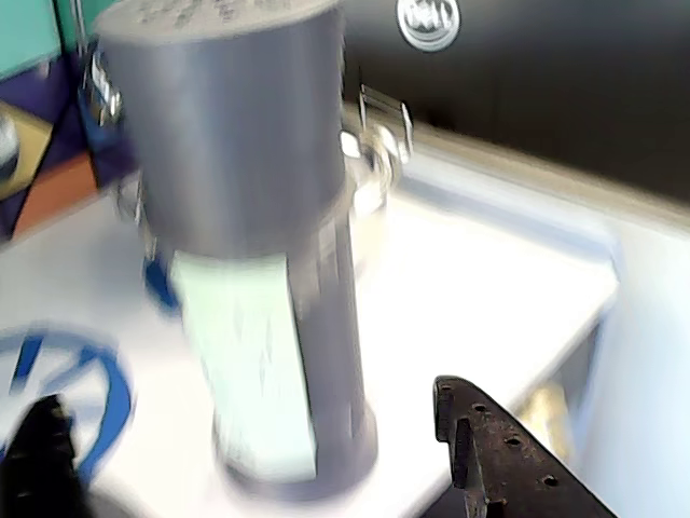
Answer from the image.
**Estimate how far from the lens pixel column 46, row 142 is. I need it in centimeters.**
32.0 cm

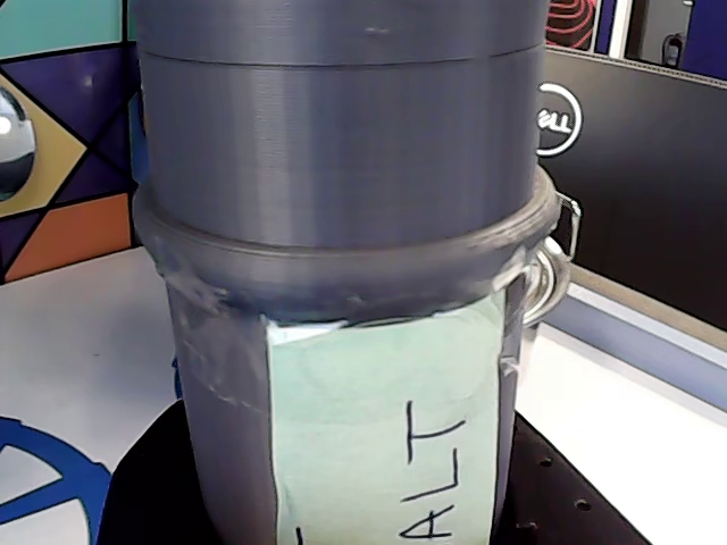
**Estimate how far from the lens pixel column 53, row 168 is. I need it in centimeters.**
25.2 cm

